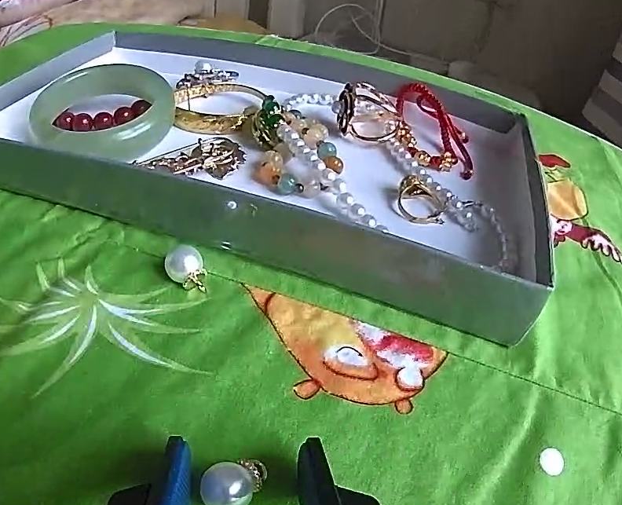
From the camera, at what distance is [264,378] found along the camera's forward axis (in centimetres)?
14.3

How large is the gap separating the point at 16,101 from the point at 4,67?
5.89 inches

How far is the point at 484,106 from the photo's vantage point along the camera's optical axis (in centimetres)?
27.8

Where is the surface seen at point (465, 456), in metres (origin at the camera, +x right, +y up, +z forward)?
(0.048, -0.059, 0.131)

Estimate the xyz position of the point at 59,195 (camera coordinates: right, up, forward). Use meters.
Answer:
(-0.109, 0.029, 0.191)

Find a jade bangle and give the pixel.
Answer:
(102, 111)

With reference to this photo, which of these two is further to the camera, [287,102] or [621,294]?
[287,102]

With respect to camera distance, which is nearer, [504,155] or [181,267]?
[181,267]

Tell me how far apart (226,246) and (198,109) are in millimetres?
134

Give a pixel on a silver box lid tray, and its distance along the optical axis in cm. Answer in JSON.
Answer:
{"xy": [81, 185], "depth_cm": 18.2}

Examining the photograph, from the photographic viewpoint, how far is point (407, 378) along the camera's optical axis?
15.1 centimetres

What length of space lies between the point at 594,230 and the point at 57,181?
0.276 meters

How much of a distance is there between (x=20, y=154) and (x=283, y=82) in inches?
6.92

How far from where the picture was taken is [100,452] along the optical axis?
0.377 feet

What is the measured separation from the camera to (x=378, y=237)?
15.6 centimetres

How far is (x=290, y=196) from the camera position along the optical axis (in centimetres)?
21.6

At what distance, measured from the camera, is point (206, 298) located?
0.540ft

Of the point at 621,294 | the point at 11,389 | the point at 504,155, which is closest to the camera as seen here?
the point at 11,389

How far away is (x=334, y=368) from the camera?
0.491ft
